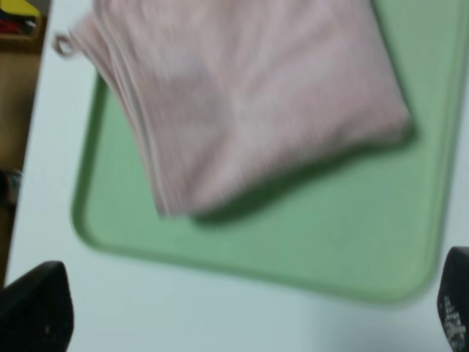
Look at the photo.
Query: Does the end effector have to travel left to line up with the tray at x=352, y=220?
Result: No
Query: Along the approach vector, what's the offset from the TCP to the tray at x=352, y=220?
Result: Approx. 16.4cm
